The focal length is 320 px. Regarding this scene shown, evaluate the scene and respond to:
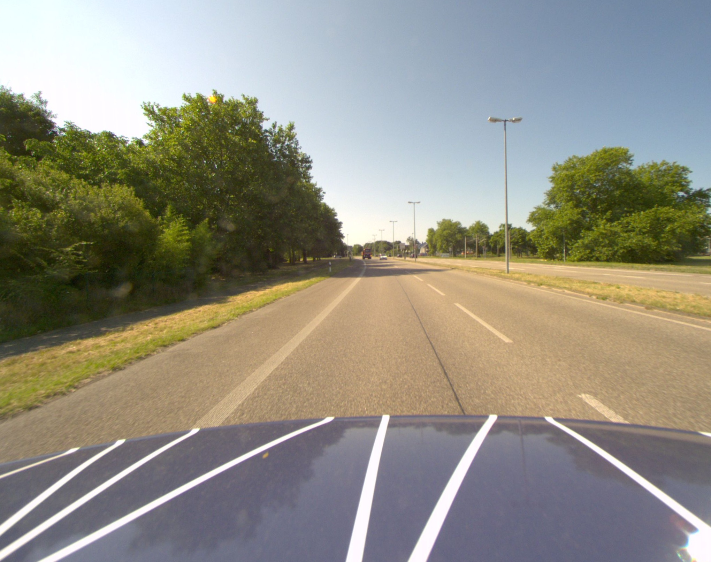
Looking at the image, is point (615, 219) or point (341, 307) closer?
point (341, 307)

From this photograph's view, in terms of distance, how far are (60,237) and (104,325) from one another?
3732 millimetres

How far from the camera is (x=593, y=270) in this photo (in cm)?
2310

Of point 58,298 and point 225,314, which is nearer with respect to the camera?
point 225,314

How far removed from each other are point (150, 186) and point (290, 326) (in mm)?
17673

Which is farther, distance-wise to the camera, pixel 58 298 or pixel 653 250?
pixel 653 250

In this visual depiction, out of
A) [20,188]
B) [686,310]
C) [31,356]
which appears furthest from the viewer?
[20,188]

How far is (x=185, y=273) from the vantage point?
1857cm

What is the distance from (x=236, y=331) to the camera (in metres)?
7.79

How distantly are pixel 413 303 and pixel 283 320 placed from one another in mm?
4182

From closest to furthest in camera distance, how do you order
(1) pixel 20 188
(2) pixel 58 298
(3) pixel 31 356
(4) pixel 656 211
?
(3) pixel 31 356 → (2) pixel 58 298 → (1) pixel 20 188 → (4) pixel 656 211

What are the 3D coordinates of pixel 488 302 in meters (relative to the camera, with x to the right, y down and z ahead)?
(4.21, 0.66, 9.65)

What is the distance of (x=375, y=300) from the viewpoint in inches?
451

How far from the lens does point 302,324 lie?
8.18 meters

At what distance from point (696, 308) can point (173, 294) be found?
1955 cm

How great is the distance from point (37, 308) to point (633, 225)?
51835mm

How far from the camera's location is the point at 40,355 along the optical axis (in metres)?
8.20

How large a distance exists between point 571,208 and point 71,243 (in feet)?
160

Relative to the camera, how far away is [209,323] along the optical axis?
8666 millimetres

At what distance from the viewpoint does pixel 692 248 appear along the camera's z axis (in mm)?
43499

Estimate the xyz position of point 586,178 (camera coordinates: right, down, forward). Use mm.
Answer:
(32079, -14064, 39895)

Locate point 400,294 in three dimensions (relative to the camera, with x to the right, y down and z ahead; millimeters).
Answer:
(1868, 530, 12622)

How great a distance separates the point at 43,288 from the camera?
12928 mm
